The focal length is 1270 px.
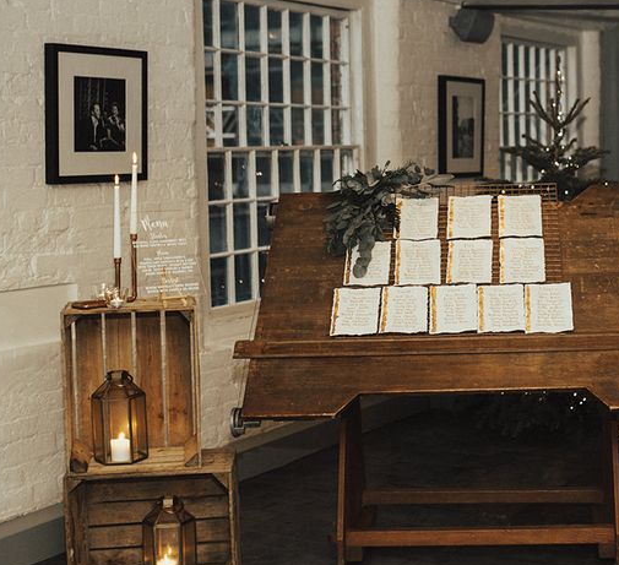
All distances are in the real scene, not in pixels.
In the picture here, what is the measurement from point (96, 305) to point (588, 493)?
2.35m

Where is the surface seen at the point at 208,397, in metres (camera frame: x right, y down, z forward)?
(-0.53, 0.61, 6.70)

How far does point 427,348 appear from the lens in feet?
16.3

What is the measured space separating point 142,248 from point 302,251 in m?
1.16

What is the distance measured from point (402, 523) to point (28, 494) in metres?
1.70

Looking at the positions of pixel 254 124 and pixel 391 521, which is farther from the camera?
pixel 254 124

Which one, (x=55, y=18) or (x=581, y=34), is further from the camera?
(x=581, y=34)

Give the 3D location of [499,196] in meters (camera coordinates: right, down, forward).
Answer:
(0.83, -0.38, 5.52)

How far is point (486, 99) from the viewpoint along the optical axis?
9502mm

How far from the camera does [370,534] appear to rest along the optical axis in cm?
524

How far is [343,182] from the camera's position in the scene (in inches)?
218

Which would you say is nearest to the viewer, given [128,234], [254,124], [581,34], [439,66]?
[128,234]

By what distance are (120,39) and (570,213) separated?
2.30 m

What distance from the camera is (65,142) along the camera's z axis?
5.74 metres

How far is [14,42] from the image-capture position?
5.47 meters

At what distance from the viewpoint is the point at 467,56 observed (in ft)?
30.2

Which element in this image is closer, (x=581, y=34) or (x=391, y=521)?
(x=391, y=521)

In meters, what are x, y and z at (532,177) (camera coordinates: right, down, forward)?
(1.88, -0.89, 10.57)

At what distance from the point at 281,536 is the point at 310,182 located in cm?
267

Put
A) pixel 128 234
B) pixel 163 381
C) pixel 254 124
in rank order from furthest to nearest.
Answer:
pixel 254 124, pixel 128 234, pixel 163 381

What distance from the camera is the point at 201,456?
16.6 ft

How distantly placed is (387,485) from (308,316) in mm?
1734

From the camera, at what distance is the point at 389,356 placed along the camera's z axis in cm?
499
